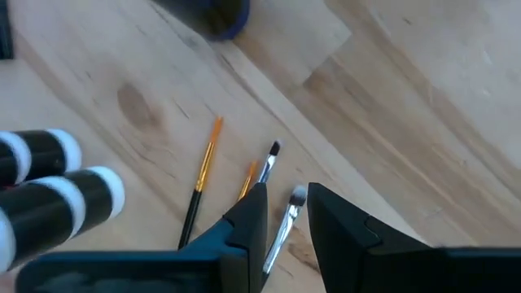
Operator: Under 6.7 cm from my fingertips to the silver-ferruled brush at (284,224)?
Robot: yes
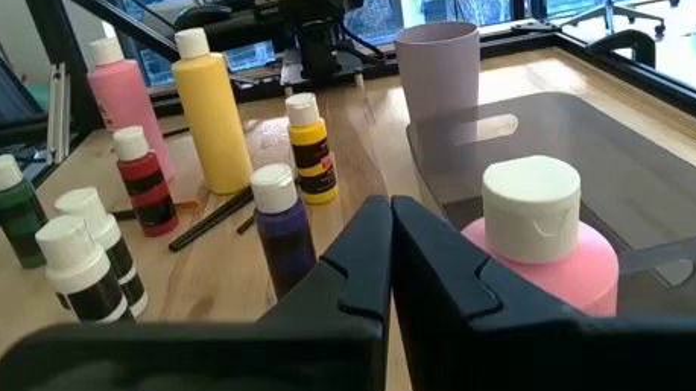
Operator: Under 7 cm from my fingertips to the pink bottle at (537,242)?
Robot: yes
